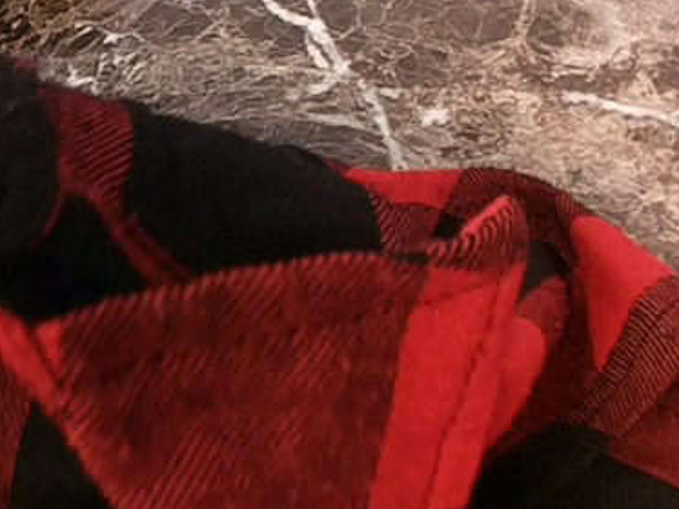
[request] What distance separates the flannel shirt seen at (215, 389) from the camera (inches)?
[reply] 2.4
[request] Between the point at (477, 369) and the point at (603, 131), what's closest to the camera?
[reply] point at (477, 369)
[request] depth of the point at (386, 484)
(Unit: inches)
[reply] 2.9
